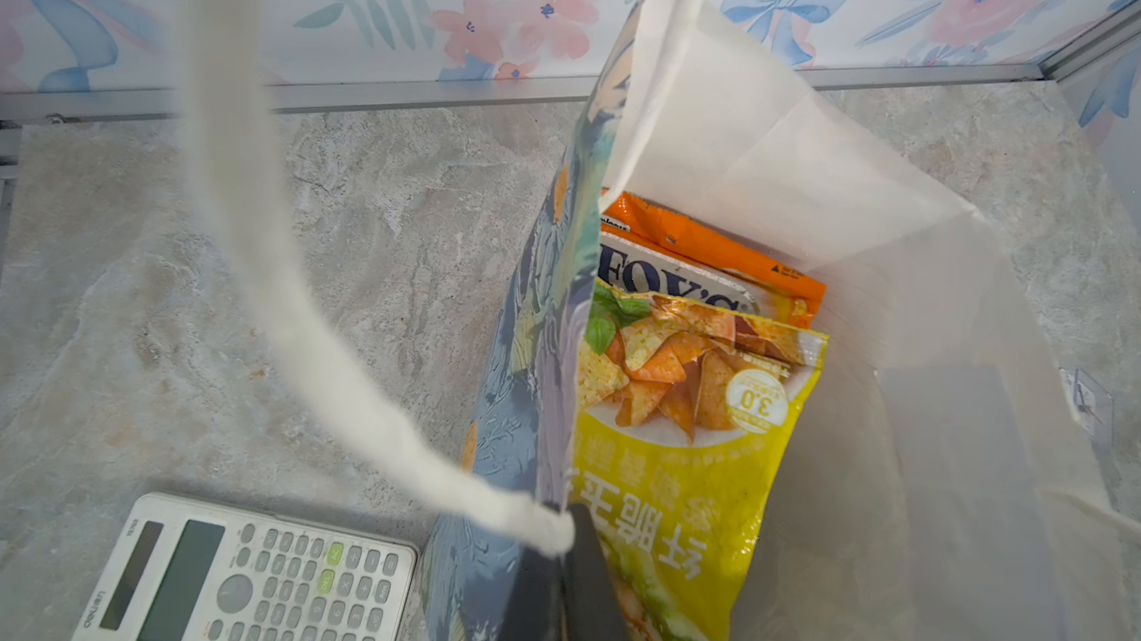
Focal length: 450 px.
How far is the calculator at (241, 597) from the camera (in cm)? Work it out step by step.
True size: about 16.9 cm
Opposite edges: (102, 571), (398, 627)
Size in pixels = sqrt((398 - 102)^2 + (627 - 571)^2) = 301 px
Distance from the camera = focal length * true size / size in pixels = 450 * 16.9 / 301 = 25.3 cm
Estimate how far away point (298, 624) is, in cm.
26.3
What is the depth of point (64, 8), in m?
0.30
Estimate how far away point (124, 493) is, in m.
0.28
